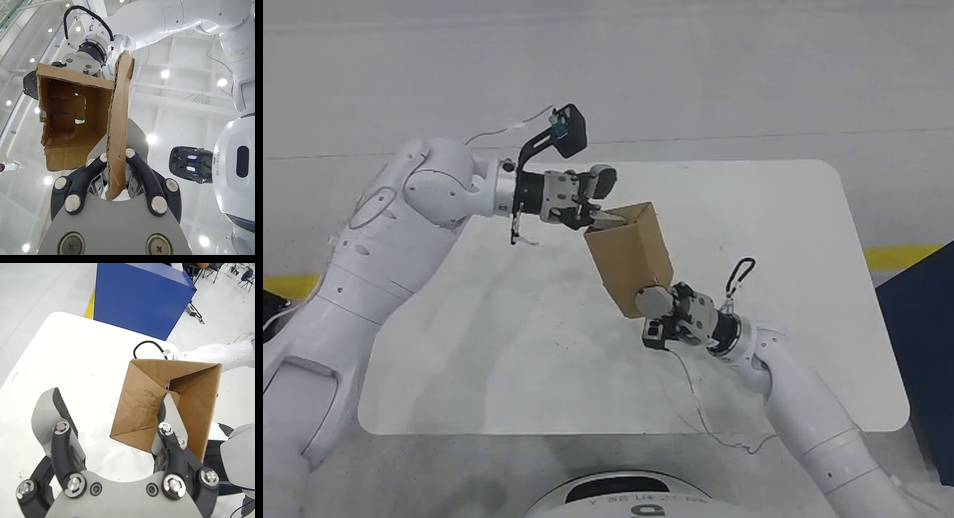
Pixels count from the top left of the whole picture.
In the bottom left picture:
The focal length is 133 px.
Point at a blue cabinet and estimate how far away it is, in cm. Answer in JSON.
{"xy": [139, 294], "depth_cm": 83.8}
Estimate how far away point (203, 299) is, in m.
3.043
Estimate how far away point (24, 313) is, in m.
1.413
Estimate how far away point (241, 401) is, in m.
1.658
